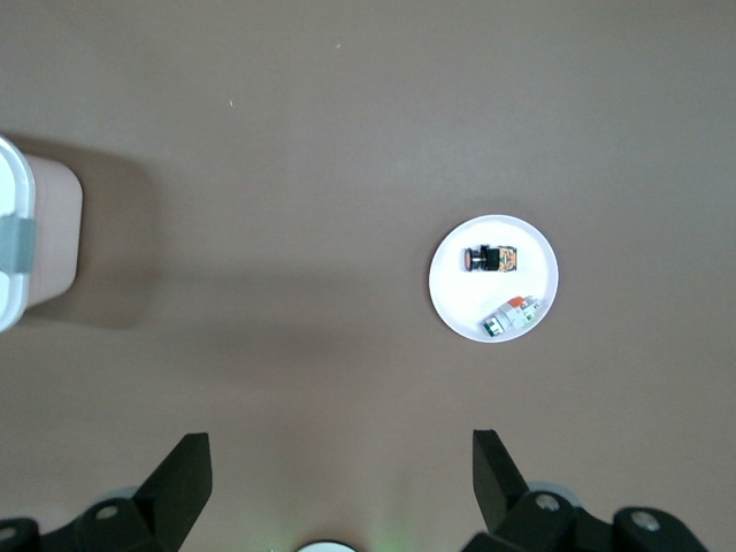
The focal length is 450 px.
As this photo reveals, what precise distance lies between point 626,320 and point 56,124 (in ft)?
2.87

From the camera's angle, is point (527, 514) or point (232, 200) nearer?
point (527, 514)

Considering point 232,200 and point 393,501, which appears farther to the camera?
point 393,501

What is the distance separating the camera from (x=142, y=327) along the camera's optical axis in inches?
26.34

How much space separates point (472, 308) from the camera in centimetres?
65.6

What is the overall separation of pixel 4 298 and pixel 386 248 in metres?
0.47

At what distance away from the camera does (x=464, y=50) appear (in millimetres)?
606

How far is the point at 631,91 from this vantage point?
0.61 meters

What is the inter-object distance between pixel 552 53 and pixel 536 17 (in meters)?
0.05

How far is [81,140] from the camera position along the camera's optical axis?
2.066ft

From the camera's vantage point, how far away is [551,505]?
4.01 inches

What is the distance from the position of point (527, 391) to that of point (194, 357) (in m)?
0.51

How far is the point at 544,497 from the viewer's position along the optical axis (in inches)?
4.14

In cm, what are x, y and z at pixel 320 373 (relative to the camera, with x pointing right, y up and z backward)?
(-7.7, -14.5, -67.6)

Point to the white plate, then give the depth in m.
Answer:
(446, 305), 0.651 m

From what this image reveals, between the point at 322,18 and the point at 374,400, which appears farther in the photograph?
the point at 374,400

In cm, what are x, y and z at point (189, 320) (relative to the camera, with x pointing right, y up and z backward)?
(-27.3, -6.4, -66.7)

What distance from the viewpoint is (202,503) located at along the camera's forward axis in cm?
14.0

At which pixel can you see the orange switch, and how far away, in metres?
(489, 258), 0.623 metres
